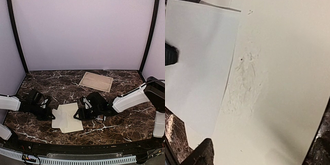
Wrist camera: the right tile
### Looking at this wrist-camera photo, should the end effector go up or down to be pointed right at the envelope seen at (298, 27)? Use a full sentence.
From the wrist cam's viewpoint, getting the tool on the envelope seen at (298, 27) means going up.

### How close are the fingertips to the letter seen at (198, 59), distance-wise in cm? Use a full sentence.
From the end effector fingertips to the letter seen at (198, 59) it is 11.3 cm.

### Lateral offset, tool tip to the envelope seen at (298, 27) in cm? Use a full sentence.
For the fingers to line up with the envelope seen at (298, 27), the hand should shift 2.2 cm right.

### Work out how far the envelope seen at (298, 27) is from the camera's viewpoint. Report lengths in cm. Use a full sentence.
The picture puts the envelope seen at (298, 27) at a depth of 11.0 cm.

